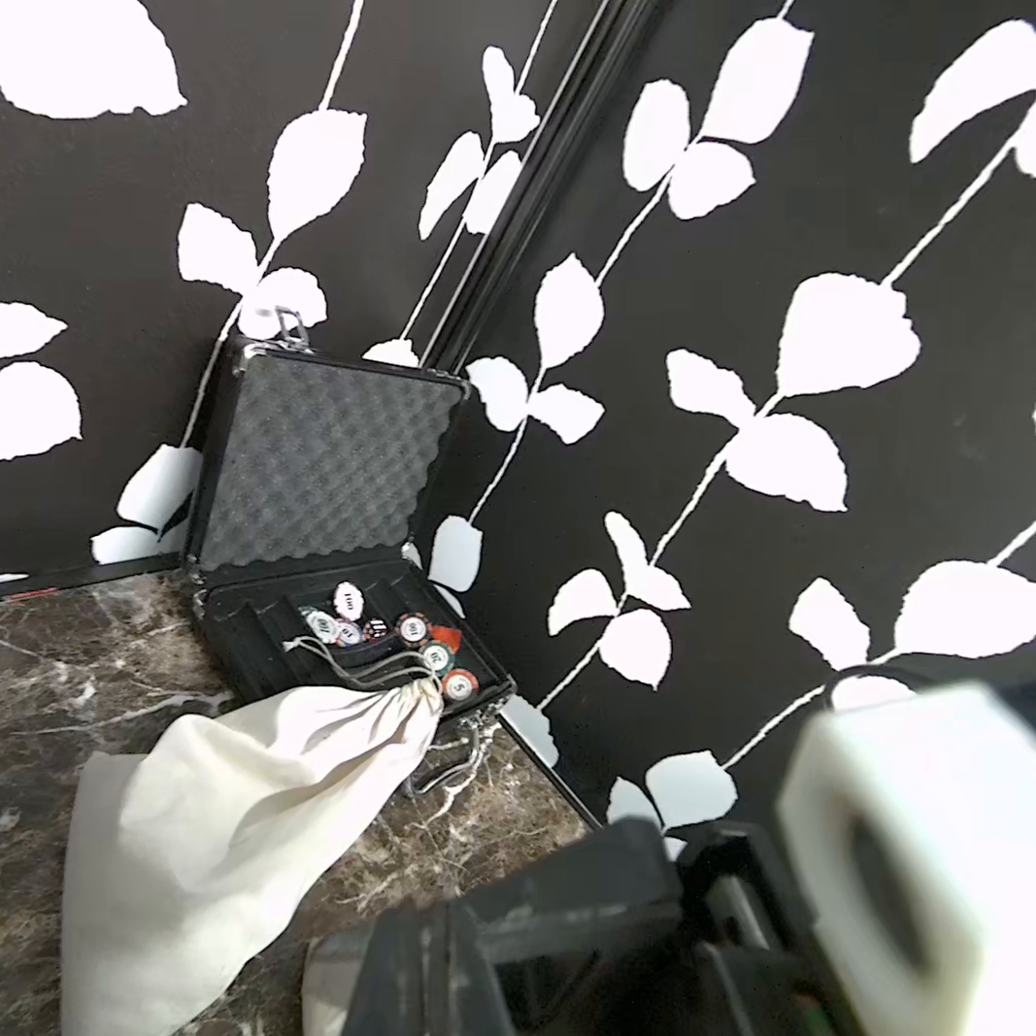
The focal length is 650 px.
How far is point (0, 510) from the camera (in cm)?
51.8
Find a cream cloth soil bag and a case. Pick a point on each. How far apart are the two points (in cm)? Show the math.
Cream cloth soil bag: pixel (206, 831), depth ≈ 37.3 cm
Case: pixel (329, 434), depth ≈ 62.5 cm
Gap in the image plane ≈ 26.2 cm
Depth gap = 62.5 − 37.3 = 25.2 cm
Distance = √(gap in the image plane² + depth gap²) = √(26.2² + 25.2²) = 36.4 cm
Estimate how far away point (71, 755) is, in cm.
45.9
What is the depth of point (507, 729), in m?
0.723
